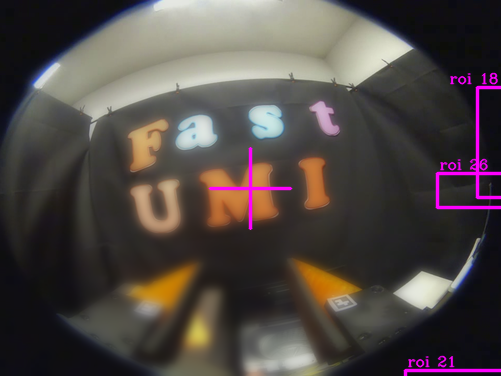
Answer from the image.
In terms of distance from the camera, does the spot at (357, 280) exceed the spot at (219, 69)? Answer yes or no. no
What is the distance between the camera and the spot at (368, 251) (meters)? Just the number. 0.854
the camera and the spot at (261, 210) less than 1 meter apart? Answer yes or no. yes
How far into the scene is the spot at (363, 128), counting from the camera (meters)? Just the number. 0.959
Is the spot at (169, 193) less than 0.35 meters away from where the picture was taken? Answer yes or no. no
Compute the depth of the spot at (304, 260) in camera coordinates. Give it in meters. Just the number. 0.848
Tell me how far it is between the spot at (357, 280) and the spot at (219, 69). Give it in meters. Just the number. 2.200
